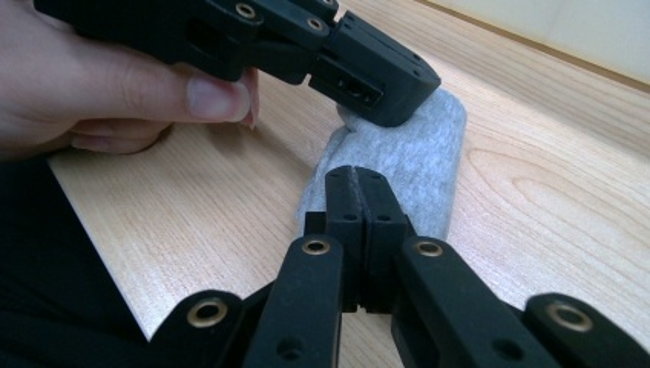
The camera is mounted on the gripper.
Tell me the depth offset from the surface at (131,82) to the surface at (615,51).
Answer:
0.053 metres
Checking: how far is the surface at (423,353) from my camera right now?
Answer:
0.061 metres
Find the distance between the surface at (198,256) and the camera.
Answer:
0.127 metres
